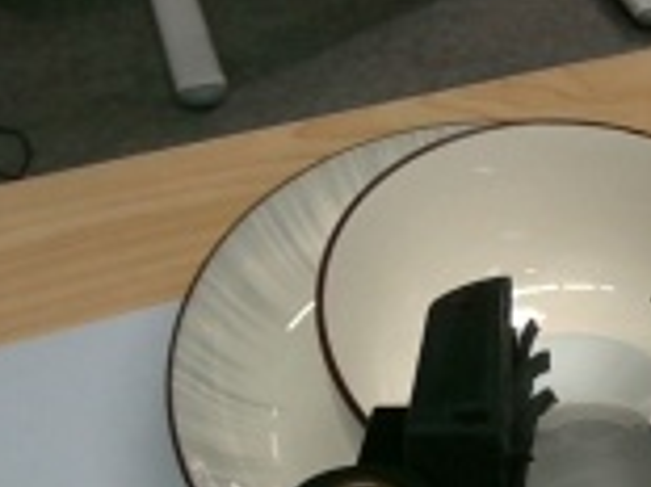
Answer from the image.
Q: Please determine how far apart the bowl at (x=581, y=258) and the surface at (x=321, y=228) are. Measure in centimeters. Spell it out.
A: eight centimetres
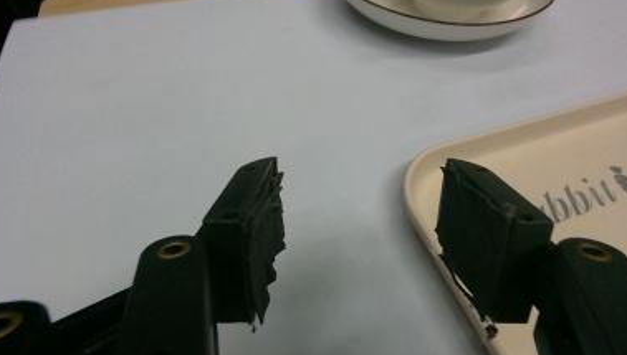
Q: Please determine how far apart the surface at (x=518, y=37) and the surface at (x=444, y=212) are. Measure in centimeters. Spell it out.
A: twenty-five centimetres
